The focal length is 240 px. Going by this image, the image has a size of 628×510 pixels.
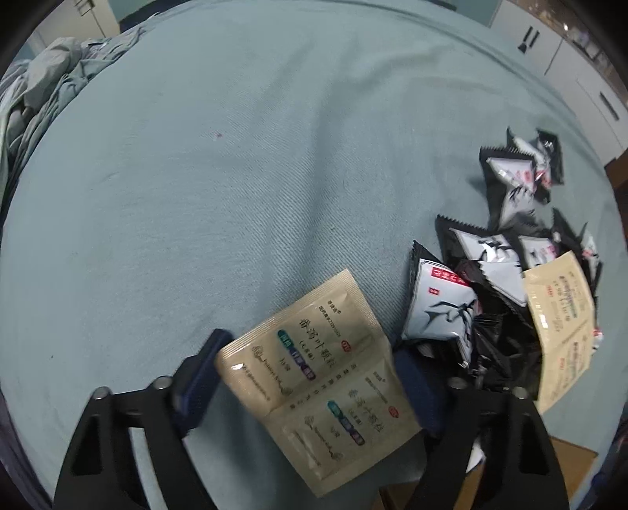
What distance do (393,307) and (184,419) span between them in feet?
0.337

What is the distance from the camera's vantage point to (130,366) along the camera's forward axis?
112 millimetres

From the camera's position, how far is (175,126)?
15.0 cm

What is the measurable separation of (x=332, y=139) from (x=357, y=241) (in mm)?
72

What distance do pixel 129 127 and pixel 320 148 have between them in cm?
19.2

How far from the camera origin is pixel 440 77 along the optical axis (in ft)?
0.529

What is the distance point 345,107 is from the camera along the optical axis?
0.485 ft

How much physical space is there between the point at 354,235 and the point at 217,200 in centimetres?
8.3

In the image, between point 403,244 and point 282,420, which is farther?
point 403,244

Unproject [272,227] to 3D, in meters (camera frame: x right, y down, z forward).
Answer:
(-0.021, -0.022, 0.130)

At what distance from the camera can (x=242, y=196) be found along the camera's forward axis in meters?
0.134

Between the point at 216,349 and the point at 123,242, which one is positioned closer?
the point at 216,349

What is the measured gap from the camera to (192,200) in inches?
5.28

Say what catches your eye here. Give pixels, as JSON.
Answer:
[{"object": "flat sachet", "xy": [318, 377]}]

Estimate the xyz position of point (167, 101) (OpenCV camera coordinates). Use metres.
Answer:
(-0.137, -0.158, 0.159)

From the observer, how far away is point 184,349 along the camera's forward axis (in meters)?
0.116

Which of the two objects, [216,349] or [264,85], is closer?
[216,349]

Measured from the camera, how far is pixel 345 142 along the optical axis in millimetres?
140
